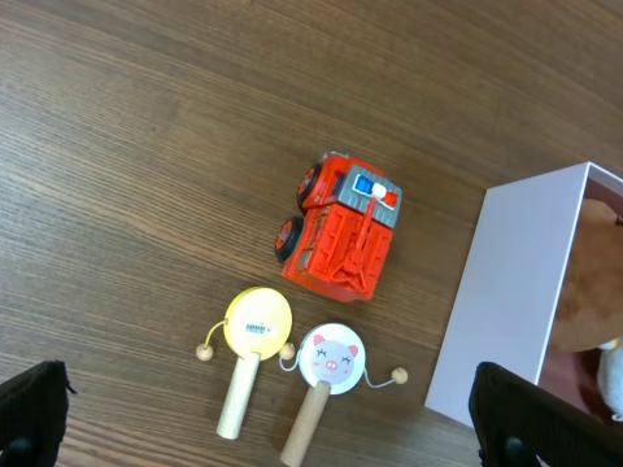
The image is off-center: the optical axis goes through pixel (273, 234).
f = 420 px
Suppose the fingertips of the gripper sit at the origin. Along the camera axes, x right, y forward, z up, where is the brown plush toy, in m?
(0.218, 0.175, 0.000)
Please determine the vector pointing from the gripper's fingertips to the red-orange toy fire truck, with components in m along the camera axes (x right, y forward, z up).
(0.037, 0.152, 0.029)
